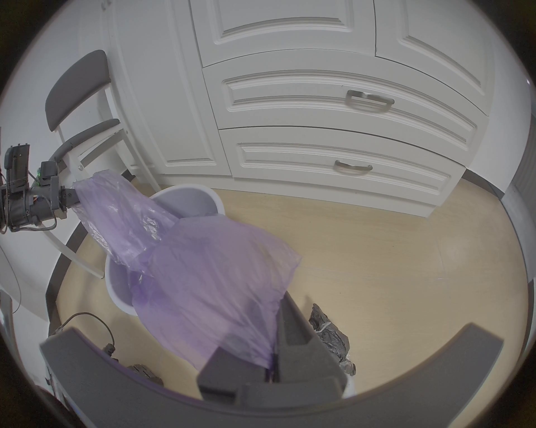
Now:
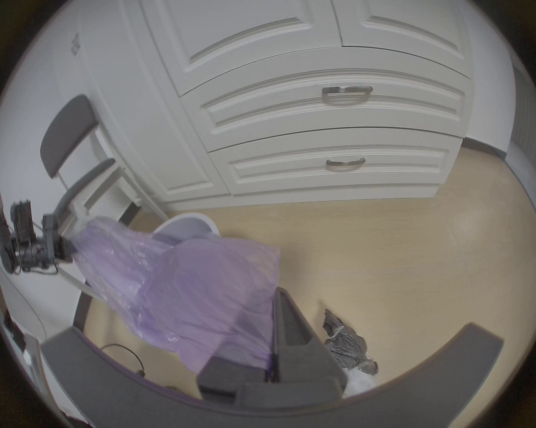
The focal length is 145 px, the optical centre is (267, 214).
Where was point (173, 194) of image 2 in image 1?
[172, 167]
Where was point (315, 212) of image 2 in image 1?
[313, 209]
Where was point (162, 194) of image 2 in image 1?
[160, 166]
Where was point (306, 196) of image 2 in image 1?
[307, 192]
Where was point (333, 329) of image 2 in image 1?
[320, 324]
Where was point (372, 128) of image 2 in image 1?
[385, 139]
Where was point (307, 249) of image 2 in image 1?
[301, 243]
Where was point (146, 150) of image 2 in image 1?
[154, 116]
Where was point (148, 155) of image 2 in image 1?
[155, 122]
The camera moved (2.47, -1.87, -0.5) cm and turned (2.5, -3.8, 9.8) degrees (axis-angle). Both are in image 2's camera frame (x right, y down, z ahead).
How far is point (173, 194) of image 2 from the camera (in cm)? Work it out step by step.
Same point in image 1: (172, 167)
Lens distortion: too large to triangulate
Estimated depth ~ 60.9 cm
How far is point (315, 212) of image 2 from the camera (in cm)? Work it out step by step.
Same point in image 1: (313, 209)
Lens distortion: small
With the camera's turn undone = (313, 209) rotated by (-2.5, 3.8, -9.8) degrees = (323, 207)
Disparity in x = 323 - 315 = 8 px, too small to triangulate
Estimated depth ~ 48.6 cm
